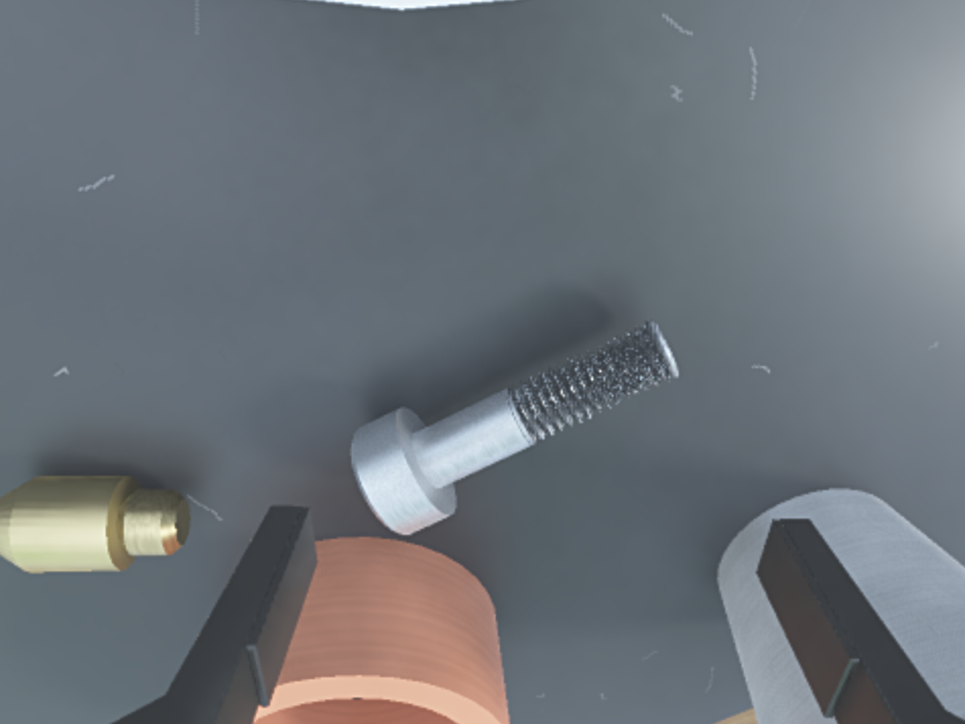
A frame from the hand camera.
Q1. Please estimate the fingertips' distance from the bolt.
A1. 4.7 cm.

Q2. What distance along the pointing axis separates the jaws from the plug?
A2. 3.7 cm.

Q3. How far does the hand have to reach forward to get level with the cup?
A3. 1.5 cm.

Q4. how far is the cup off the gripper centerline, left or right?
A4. Right: 9.8 cm.

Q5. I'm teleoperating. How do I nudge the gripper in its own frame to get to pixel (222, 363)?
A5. Left: 7.6 cm; up: 0.5 cm; forward: 6.0 cm.

